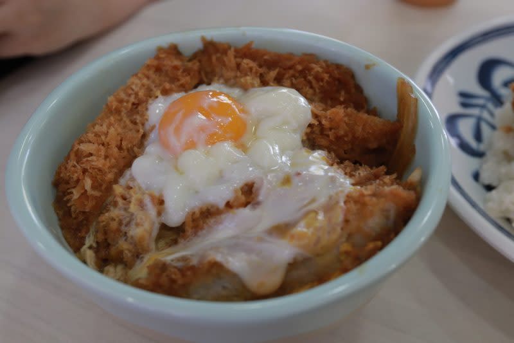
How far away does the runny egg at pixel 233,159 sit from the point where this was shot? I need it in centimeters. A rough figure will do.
27 centimeters
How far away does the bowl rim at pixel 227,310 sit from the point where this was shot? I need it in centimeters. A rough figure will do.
21 centimeters
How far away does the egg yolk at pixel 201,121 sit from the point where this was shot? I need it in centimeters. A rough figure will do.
28 centimeters
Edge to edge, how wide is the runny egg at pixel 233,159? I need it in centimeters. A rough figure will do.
8 centimeters
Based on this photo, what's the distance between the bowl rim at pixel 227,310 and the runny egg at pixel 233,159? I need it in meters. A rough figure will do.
0.07 meters
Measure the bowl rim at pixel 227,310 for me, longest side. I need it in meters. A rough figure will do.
0.14 meters
